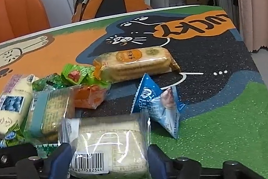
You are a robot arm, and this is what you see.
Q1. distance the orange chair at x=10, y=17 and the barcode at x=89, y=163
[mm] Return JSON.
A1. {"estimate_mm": 1263}

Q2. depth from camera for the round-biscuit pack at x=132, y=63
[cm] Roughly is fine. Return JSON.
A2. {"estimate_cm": 27}

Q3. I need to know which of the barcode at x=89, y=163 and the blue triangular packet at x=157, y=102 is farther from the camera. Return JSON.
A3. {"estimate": "blue triangular packet"}

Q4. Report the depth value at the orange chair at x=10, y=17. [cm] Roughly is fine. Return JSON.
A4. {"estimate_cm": 117}

